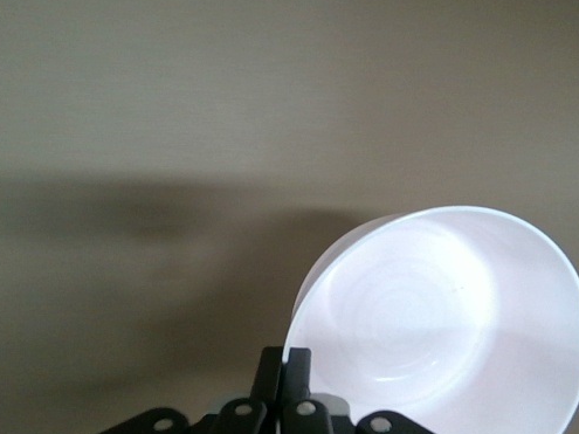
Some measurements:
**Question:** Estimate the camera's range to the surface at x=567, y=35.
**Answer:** approximately 27.9 centimeters

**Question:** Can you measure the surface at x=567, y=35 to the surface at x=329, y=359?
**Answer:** approximately 25.5 centimeters

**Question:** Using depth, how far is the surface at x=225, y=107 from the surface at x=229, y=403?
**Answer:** approximately 15.5 centimeters

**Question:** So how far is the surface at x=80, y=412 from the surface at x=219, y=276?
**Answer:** approximately 9.8 centimeters

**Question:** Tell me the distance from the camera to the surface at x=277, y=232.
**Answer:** approximately 25.3 centimeters

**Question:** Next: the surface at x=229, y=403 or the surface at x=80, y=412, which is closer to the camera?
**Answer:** the surface at x=229, y=403

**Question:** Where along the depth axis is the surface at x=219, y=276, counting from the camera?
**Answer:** approximately 24.8 centimeters

